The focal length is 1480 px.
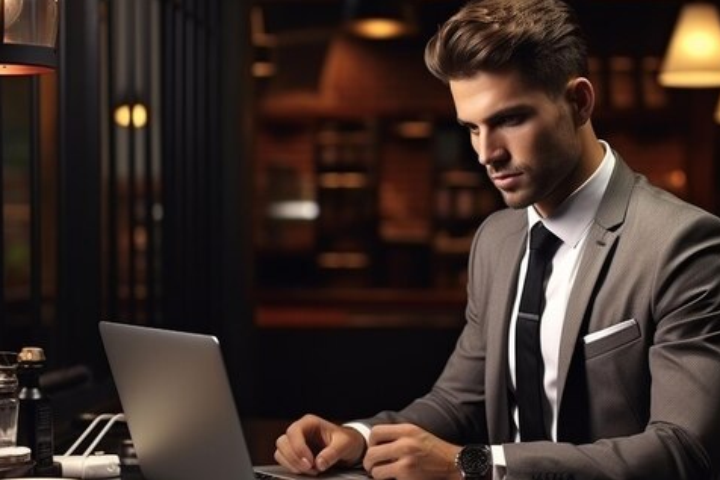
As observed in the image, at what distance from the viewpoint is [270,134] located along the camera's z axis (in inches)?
514

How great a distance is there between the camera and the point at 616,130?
1233 centimetres

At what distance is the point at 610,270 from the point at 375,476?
0.54 meters

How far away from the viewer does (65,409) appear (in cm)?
335

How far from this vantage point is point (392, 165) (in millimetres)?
12876

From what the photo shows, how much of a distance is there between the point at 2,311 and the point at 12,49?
94cm

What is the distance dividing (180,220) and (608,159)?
263cm

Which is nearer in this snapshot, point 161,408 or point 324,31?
point 161,408

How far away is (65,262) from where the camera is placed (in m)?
3.59

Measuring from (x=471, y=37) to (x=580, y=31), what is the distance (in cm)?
24

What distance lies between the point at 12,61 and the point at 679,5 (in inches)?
388

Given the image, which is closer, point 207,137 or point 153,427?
point 153,427

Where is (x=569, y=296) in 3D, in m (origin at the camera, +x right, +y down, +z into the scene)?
(0.34, 0.09, 2.41)

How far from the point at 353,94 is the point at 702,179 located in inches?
121

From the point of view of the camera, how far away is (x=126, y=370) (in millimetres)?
2258

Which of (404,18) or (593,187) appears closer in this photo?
(593,187)

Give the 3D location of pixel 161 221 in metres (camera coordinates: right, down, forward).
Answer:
(-0.64, -0.06, 4.79)

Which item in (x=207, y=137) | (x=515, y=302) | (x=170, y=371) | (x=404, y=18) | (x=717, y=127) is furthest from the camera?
(x=717, y=127)

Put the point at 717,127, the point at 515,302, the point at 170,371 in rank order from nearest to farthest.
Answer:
the point at 170,371 < the point at 515,302 < the point at 717,127

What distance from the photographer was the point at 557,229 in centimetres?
249

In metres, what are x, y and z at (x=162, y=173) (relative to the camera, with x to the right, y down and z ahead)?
(-0.63, -0.21, 4.77)

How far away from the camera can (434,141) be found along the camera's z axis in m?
12.6

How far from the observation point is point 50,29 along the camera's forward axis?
7.78 feet
